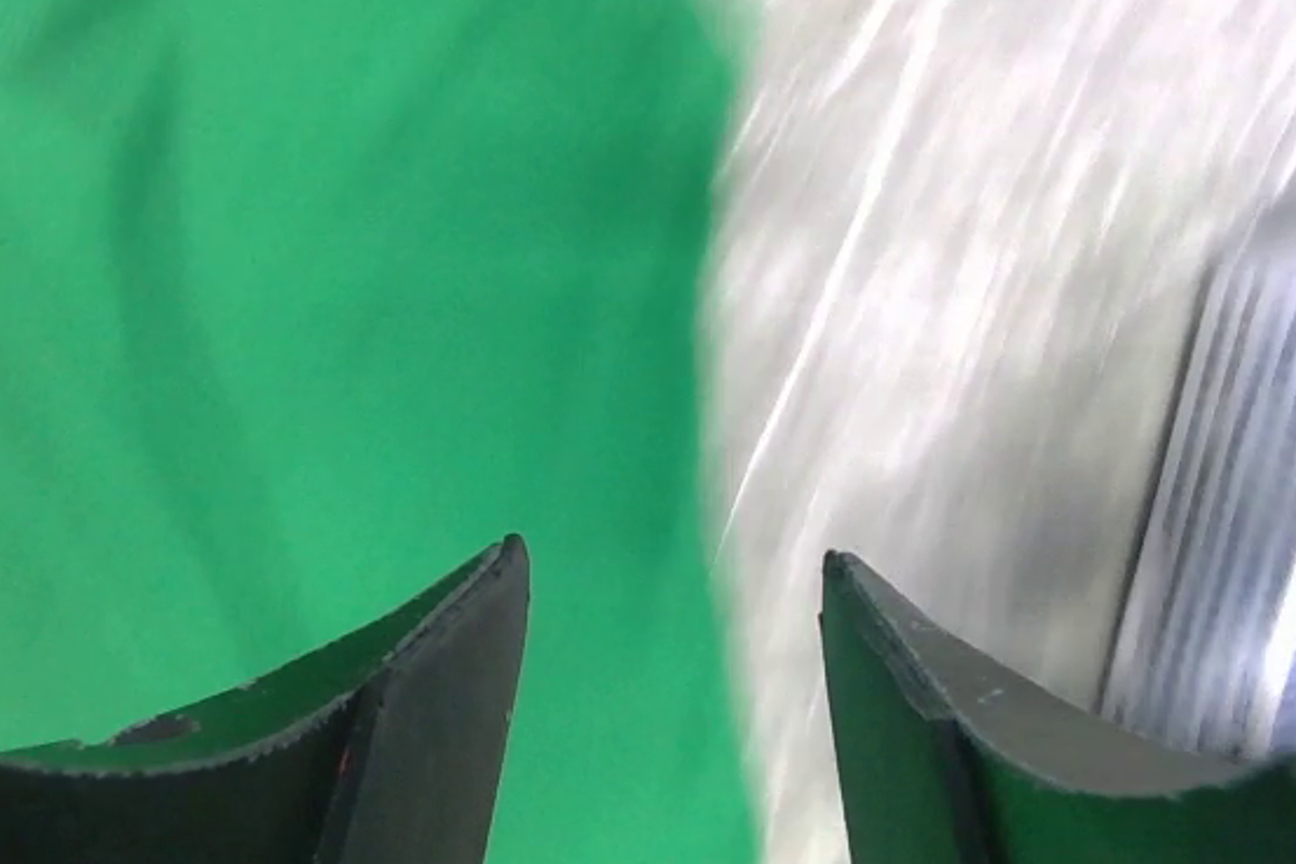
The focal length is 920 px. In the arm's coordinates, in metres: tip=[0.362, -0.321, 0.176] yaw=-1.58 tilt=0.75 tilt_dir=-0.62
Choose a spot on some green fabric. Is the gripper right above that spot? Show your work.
Green fabric: pixel (340, 169)
Spot straight below the gripper: (454, 382)
Gap right in the picture: about -0.028 m
Gap up in the picture: about 0.064 m
Picture right, in the arm's axes = (cos(yaw), sin(yaw)) = (cos(-1.58), sin(-1.58)) = (-0.009, -1.000)
Picture up, in the arm's axes = (-sin(yaw), cos(yaw)) = (1.000, -0.009)
Move = gap right * picture right + gap up * picture up = -0.028 * (-0.009, -1.000) + 0.064 * (1.000, -0.009) = (0.064, 0.027) m
Target = tip + move = (0.362, -0.321) + (0.064, 0.027) = (0.426, -0.294) m
Length of the move = sqrt(0.064^2 + 0.027^2) = 0.069 m
Lined up (within 0.02 m)? 0.069 >= 0.02, so no
